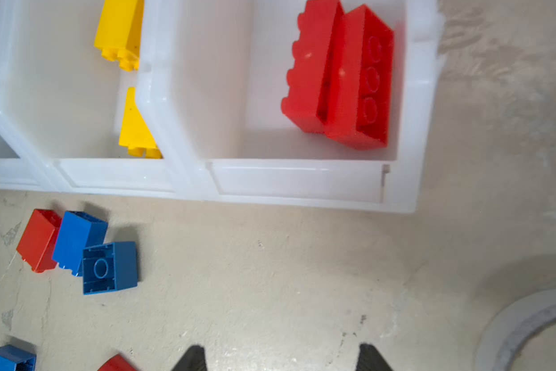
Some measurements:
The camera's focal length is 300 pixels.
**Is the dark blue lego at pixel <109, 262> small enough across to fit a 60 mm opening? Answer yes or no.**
Yes.

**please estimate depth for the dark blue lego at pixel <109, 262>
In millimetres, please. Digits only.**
219

